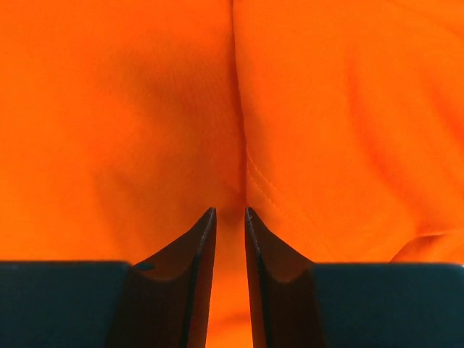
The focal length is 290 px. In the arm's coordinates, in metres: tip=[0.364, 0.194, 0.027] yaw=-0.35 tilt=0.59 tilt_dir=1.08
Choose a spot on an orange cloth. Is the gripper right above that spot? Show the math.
Orange cloth: at (150, 112)
Going straight down, the gripper lands at: (228, 207)
Offset right in the picture: about -0.038 m
Offset up in the picture: about 0.051 m
Picture right, in the arm's axes = (cos(yaw), sin(yaw)) = (cos(-0.35), sin(-0.35)) = (0.939, -0.343)
Picture up, in the arm's axes = (-sin(yaw), cos(yaw)) = (0.343, 0.939)
Move = offset right * picture right + offset up * picture up = -0.038 * (0.939, -0.343) + 0.051 * (0.343, 0.939) = (-0.018, 0.061) m
Goal = tip + move = (0.364, 0.194) + (-0.018, 0.061) = (0.346, 0.255) m
Length of the move = sqrt((-0.018)^2 + 0.061^2) = 0.064 m
Lined up (within 0.02 m)? 0.064 >= 0.02, so no
